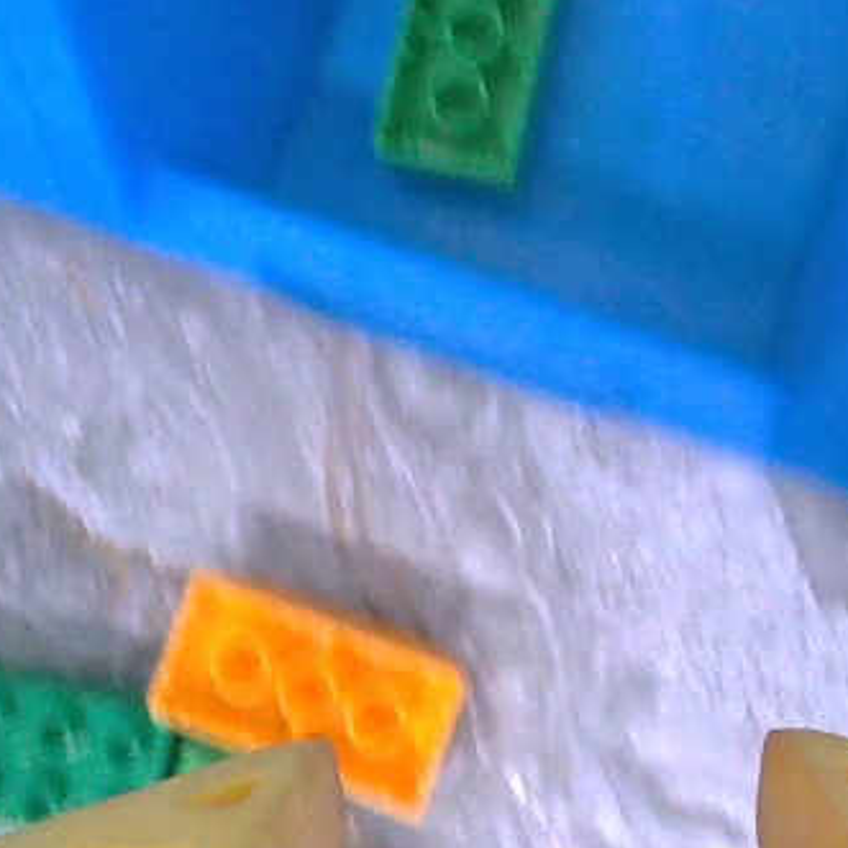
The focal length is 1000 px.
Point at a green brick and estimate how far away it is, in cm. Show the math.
Position in the image: (470, 32)
Endpoints: (403, 11), (550, 46)
Size in the image = sqrt((550 - 403)^2 + (46 - 11)^2) = 151 px
Actual size ≈ 3.4 cm
Distance from the camera = focal length * actual size / size in the image = 1000 * 3.4 / 151 = 22.5 cm
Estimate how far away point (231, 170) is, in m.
0.22
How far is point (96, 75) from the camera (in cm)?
16.6
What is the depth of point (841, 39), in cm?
23.6
